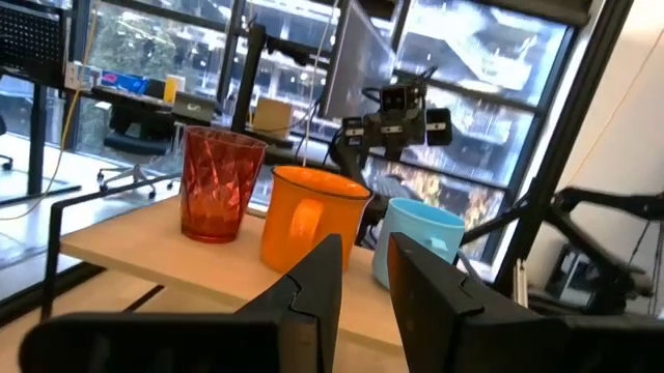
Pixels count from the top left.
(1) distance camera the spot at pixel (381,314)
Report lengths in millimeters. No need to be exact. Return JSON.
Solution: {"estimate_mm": 323}
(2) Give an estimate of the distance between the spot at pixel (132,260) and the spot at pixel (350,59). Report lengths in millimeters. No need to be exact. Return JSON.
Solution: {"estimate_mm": 950}
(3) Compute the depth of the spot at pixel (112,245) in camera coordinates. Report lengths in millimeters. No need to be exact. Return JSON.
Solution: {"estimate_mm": 313}
